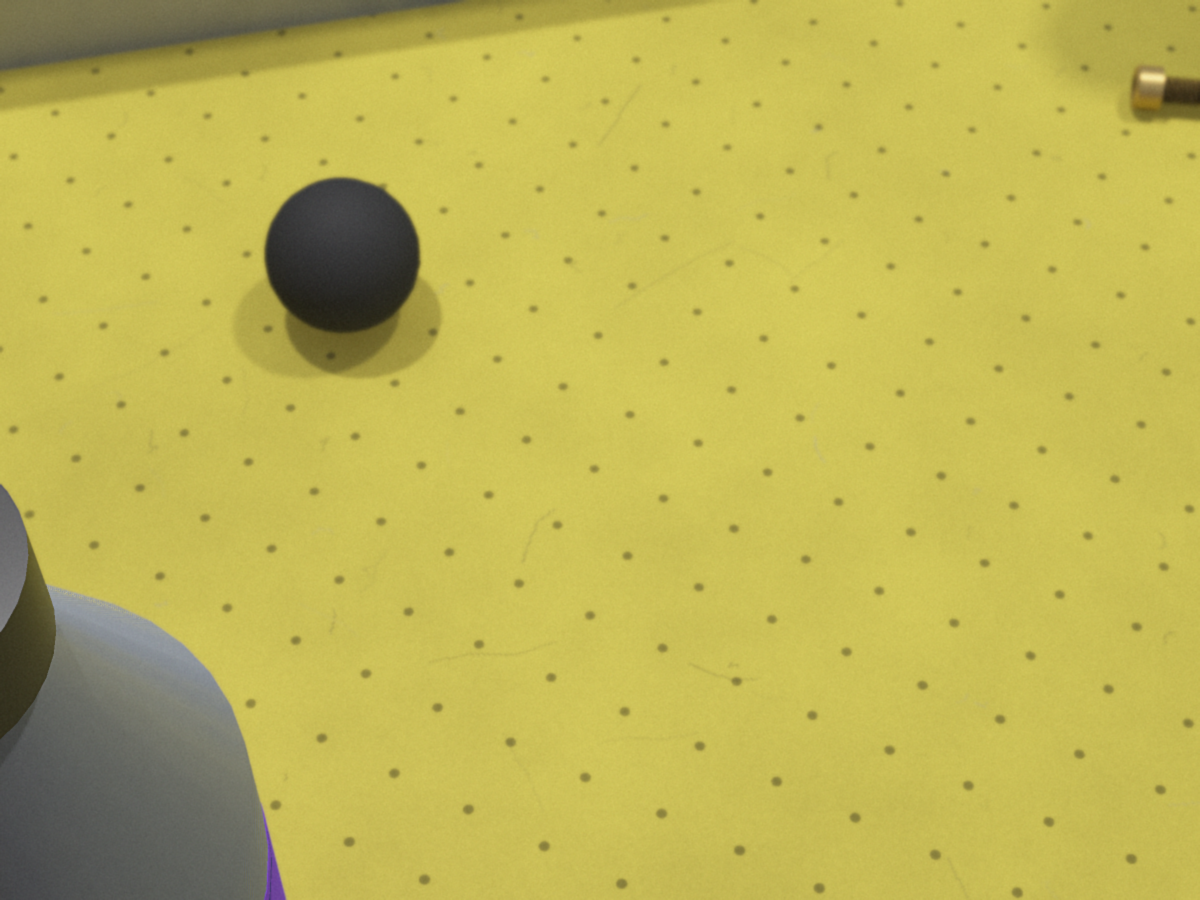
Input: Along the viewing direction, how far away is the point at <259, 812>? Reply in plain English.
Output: The image puts the point at <259, 812> at a depth of 24.5 cm.
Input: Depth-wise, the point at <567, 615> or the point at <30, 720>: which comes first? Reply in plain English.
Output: Looking at the point at <567, 615> and the point at <30, 720>, what sits nearer the lens is the point at <30, 720>.
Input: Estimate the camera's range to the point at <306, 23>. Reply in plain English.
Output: From the lens, the point at <306, 23> is about 46.7 cm away.
